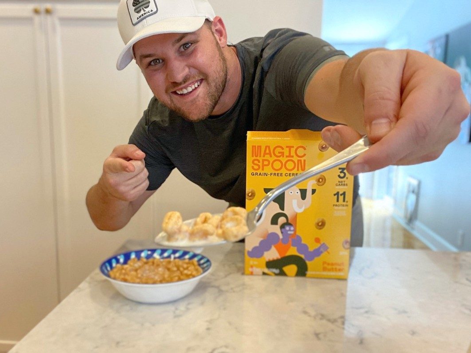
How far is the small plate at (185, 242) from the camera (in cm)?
80.0
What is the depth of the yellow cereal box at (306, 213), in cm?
96.2
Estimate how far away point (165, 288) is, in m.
0.828
